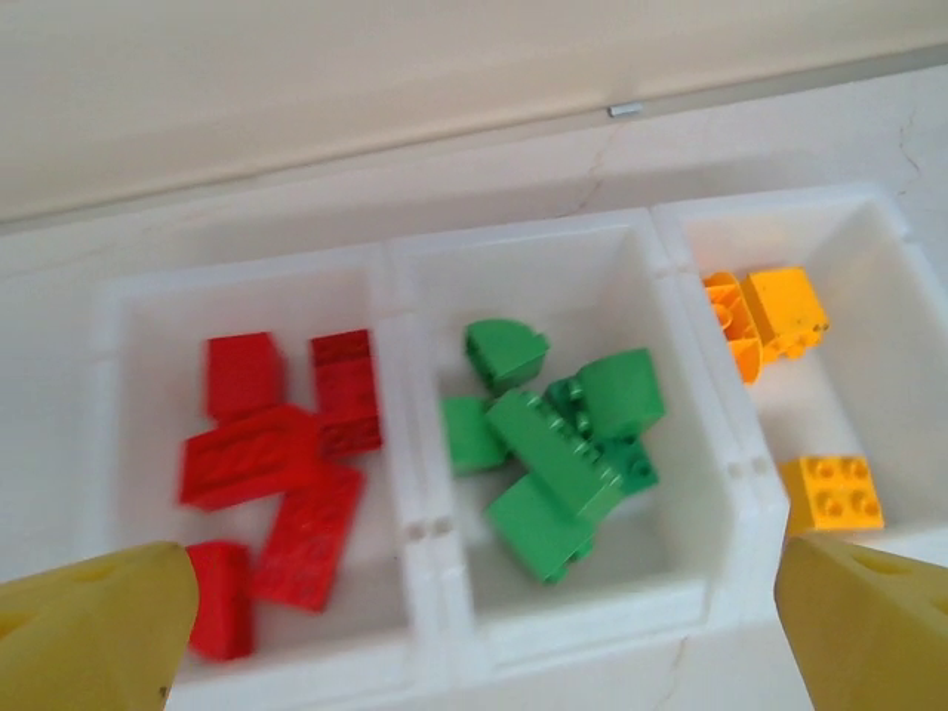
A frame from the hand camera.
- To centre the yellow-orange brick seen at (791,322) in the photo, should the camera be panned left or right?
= right
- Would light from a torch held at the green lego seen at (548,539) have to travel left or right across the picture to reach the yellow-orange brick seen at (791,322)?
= right
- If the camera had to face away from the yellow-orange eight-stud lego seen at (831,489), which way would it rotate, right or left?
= left
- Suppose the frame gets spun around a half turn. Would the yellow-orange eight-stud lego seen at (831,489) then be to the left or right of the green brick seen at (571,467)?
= left
